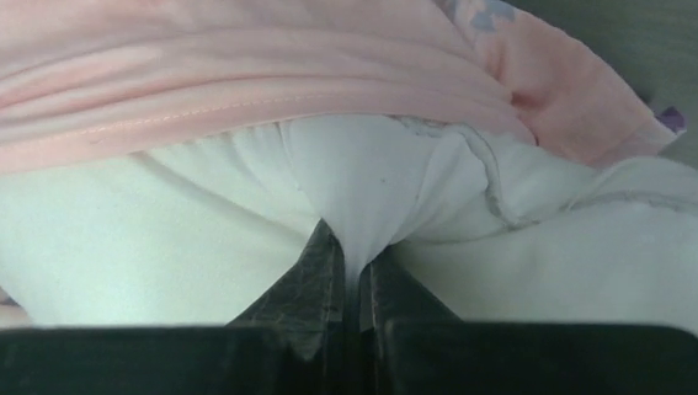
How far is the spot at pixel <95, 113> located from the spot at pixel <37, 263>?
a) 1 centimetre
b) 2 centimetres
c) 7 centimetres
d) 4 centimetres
c
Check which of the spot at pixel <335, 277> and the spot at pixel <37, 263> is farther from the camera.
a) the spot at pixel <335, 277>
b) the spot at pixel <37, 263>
b
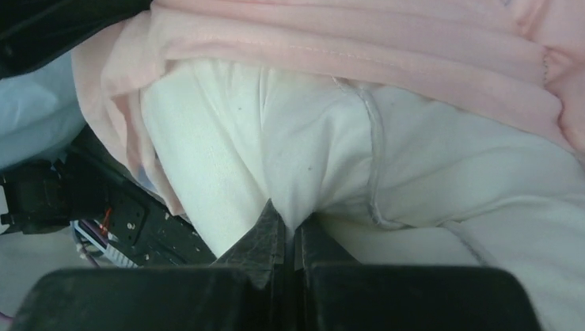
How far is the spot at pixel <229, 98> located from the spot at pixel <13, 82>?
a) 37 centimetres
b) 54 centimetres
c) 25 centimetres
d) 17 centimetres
a
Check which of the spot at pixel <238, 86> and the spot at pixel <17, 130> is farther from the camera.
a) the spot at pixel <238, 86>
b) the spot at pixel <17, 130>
b
